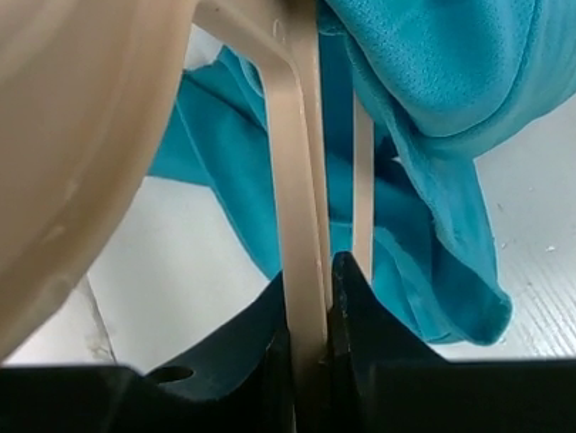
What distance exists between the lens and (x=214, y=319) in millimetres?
317

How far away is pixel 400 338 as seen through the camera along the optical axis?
0.087 m

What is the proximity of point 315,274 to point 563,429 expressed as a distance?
7.0 cm

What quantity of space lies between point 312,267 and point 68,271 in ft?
0.148

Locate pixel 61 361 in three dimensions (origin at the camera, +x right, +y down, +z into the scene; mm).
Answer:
(-127, 81, 334)

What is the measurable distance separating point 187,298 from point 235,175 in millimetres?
74

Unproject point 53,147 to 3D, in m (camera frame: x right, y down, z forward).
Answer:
(-0.024, -0.007, 0.061)

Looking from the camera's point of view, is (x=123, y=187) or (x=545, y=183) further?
(x=545, y=183)

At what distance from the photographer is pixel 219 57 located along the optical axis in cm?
33.8

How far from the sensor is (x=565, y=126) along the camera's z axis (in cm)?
29.4

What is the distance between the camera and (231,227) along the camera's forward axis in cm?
32.7

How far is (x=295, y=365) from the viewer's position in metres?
0.081

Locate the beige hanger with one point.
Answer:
[59, 118]

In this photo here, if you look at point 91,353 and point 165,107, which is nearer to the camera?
point 165,107

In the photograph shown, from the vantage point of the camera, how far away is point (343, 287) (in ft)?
0.373

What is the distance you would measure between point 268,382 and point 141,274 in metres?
0.278

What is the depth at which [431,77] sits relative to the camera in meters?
0.118

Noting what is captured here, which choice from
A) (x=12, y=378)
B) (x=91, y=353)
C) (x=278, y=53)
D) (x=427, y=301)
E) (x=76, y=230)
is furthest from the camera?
(x=91, y=353)
